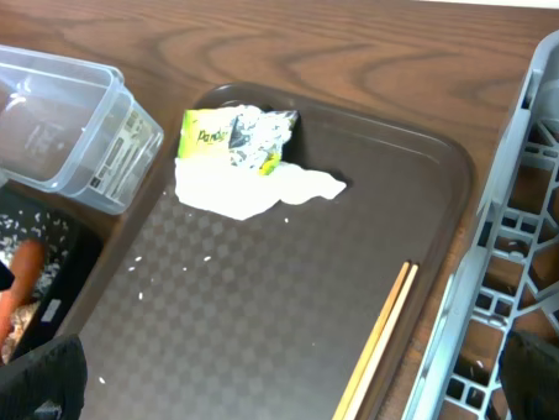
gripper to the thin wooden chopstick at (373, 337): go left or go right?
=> right
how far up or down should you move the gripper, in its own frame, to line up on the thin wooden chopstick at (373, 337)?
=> down 14.5 centimetres
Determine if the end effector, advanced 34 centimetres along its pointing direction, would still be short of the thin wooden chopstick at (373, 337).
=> nope
